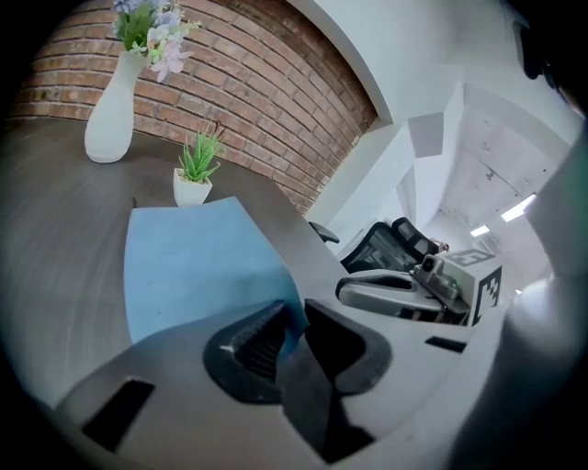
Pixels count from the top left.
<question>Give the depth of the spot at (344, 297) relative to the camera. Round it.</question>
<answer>Its depth is about 12 centimetres.</answer>
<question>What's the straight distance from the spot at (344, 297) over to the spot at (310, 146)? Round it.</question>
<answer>Looks like 72 centimetres.</answer>
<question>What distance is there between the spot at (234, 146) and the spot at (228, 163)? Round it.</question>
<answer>~8 centimetres</answer>
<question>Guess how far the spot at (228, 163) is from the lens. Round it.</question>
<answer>The depth is 48 centimetres.</answer>
